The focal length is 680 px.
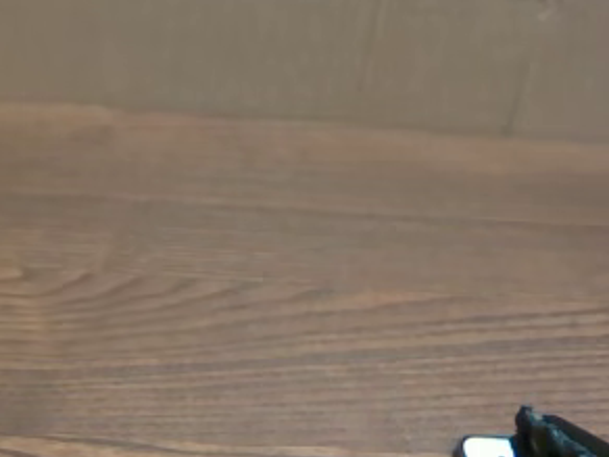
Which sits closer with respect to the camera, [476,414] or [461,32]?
[476,414]

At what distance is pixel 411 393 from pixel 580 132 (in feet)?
1.406

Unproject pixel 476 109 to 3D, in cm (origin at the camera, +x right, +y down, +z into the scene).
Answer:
(15.6, -11.1, 65.6)

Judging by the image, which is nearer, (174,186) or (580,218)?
(174,186)

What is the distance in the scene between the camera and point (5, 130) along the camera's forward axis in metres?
0.527

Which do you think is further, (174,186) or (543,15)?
(543,15)

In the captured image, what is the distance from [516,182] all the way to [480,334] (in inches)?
8.46

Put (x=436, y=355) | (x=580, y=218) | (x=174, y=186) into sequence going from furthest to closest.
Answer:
(x=580, y=218)
(x=174, y=186)
(x=436, y=355)

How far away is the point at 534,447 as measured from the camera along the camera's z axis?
0.100 metres

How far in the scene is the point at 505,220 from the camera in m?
0.521

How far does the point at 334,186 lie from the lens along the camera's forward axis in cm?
52.7

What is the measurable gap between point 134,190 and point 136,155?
0.189ft

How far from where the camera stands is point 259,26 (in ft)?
1.904

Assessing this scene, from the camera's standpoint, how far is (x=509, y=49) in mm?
629

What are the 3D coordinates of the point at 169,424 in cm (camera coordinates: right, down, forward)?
(-6.2, 9.0, 30.8)

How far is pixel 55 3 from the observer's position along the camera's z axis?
54.0 centimetres

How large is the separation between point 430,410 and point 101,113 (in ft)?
1.264

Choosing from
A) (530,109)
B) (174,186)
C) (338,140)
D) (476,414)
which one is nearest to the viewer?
(476,414)

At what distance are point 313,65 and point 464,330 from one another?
0.299m

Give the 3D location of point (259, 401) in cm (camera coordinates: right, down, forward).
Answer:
(-2.3, 8.3, 32.9)

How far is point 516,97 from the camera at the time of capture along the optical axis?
0.655 m

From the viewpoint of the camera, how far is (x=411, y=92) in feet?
2.087

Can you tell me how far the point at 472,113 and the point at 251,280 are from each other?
1.114 feet
